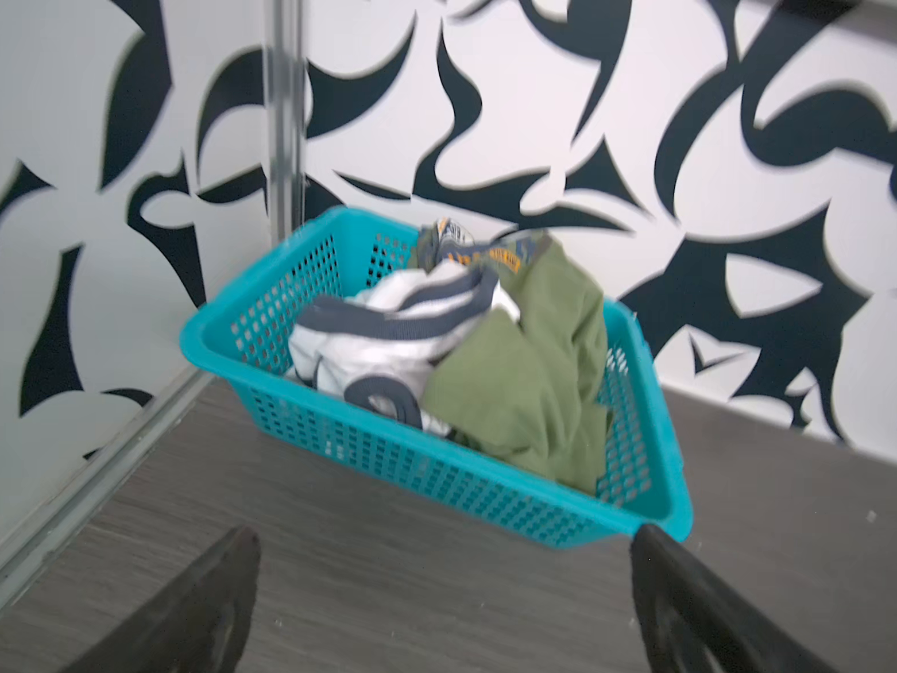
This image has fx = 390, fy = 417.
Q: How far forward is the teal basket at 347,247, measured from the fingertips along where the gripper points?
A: 387 millimetres
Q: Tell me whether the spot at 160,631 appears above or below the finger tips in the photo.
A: Below
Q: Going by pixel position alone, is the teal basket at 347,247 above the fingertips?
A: Yes
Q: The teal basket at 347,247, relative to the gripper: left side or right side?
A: Left
